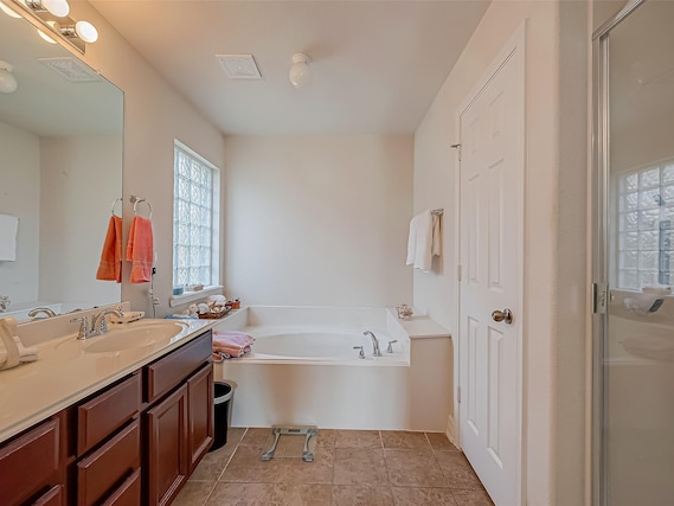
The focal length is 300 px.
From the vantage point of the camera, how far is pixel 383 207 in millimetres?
3383

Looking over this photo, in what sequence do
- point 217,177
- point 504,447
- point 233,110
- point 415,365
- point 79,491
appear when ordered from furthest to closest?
point 217,177 → point 233,110 → point 415,365 → point 504,447 → point 79,491

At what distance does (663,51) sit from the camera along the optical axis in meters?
1.07

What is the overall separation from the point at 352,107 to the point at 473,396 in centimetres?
242

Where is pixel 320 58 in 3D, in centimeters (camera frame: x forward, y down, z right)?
(198, -130, -11)

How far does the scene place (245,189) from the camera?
338 cm

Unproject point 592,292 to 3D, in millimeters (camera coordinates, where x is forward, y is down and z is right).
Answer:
(1087, 140, 921)

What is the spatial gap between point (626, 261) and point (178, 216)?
2991 millimetres

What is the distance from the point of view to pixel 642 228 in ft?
3.59

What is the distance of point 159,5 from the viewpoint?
1562mm

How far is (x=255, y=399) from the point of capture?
84.7 inches

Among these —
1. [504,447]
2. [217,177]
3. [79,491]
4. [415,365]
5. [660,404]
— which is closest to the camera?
[79,491]

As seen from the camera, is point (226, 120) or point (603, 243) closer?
point (603, 243)

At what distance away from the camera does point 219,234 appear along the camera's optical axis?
3.28 meters

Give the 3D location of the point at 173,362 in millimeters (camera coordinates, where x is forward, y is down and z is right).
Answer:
(1352, 498, -750)

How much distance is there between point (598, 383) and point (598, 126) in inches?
36.3

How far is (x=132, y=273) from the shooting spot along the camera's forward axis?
182cm

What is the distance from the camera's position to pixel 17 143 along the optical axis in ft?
3.93

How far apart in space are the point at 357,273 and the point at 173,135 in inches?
86.0

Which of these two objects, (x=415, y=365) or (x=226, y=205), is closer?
(x=415, y=365)

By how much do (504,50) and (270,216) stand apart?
8.45 ft

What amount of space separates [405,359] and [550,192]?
1545mm

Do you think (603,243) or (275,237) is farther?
(275,237)
